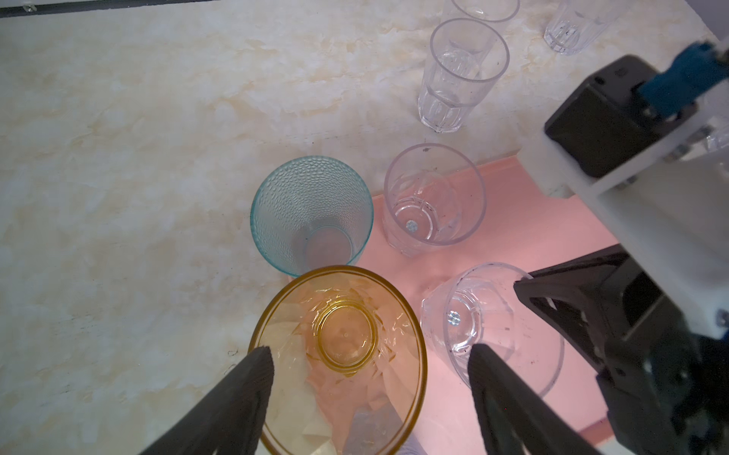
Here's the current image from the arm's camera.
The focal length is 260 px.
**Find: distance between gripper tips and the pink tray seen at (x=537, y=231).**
around 286 millimetres

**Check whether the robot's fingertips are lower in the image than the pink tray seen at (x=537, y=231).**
yes

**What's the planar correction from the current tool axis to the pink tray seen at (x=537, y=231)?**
right by 201 millimetres / down by 60 millimetres

